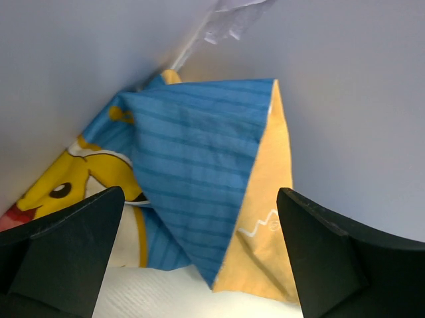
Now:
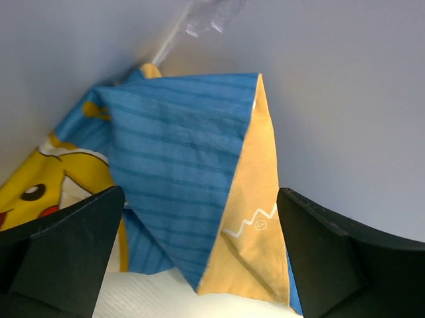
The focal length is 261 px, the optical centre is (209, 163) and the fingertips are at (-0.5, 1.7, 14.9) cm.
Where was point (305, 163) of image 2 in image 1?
[319, 166]
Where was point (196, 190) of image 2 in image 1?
[214, 190]
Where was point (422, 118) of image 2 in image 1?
out of view
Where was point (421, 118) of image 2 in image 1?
out of view
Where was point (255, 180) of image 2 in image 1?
[270, 182]
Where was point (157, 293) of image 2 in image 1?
[173, 289]
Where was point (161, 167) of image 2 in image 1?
[180, 169]
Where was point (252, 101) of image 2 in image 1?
[267, 106]
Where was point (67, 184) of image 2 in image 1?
[91, 183]
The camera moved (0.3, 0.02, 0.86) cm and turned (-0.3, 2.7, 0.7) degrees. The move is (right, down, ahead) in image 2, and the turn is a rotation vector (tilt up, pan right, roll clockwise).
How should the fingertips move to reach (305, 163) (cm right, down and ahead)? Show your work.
In image 1: (319, 166)
Lens distortion: small
Without the rotation = (319, 166) rotated by (0.3, -2.7, -0.7) degrees = (305, 163)
Parallax in x = 305 - 305 = 0 px, too small to triangulate
Depth ≈ 23.6 cm
Right of the camera = (x - centre x) · depth / focal length = (305 - 209) · 23.6 / 261 = 8.7 cm
Down from the camera = (y - centre y) · depth / focal length = (163 - 163) · 23.6 / 261 = 0.0 cm
Offset = (right, down, depth) - fingertips = (8.7, 0.0, 23.6) - (-0.5, 1.7, 14.9) = (9.2, -1.7, 8.7) cm
Between the fingers? no
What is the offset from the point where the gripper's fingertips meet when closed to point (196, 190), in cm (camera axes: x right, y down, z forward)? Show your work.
In image 1: (214, 190)
Lens distortion: small
Without the rotation = (214, 190) rotated by (0.3, -2.7, -0.7) degrees = (202, 189)
Parallax in x = 202 - 196 = 6 px, too small to triangulate
Depth ≈ 16.1 cm
Right of the camera = (x - centre x) · depth / focal length = (196 - 209) · 16.1 / 261 = -0.8 cm
Down from the camera = (y - centre y) · depth / focal length = (190 - 163) · 16.1 / 261 = 1.7 cm
Offset = (right, down, depth) - fingertips = (-0.8, 1.7, 16.1) - (-0.5, 1.7, 14.9) = (-0.3, 0.0, 1.2) cm
Between the fingers? maybe
